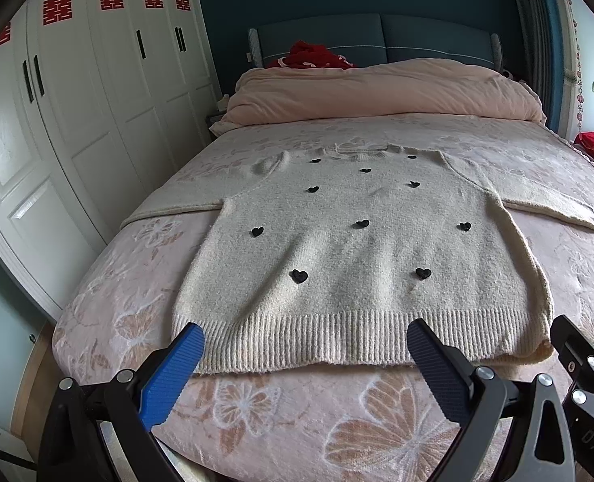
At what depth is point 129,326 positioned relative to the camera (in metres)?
0.265

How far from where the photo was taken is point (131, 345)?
241 millimetres

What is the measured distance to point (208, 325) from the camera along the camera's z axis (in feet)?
0.822

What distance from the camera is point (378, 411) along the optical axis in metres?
0.163

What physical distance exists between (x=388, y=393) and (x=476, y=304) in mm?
136

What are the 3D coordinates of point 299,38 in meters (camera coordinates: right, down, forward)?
(0.005, -1.400, 1.301)

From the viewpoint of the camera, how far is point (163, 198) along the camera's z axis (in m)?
0.536

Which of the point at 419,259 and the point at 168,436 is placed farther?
the point at 419,259

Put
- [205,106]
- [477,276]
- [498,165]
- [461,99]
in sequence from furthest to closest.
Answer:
[205,106] > [461,99] > [498,165] > [477,276]

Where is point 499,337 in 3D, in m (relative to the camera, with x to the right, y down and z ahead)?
(0.198, 0.093, 0.171)

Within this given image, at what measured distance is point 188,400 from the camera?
0.625 feet

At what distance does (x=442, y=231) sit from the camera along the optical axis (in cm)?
30.6

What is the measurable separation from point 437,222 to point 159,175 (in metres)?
1.396

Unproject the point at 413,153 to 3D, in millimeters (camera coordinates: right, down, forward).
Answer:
(268, -206, 509)

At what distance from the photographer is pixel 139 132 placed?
105.1cm

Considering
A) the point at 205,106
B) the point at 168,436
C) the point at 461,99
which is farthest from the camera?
the point at 205,106

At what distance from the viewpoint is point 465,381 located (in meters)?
0.057

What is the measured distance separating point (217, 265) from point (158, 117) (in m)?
1.348

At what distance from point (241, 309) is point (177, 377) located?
0.186 meters

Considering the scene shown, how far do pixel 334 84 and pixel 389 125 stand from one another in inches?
11.55

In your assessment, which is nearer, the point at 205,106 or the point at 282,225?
the point at 282,225

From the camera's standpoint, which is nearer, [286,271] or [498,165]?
[286,271]

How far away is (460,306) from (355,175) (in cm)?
31.7
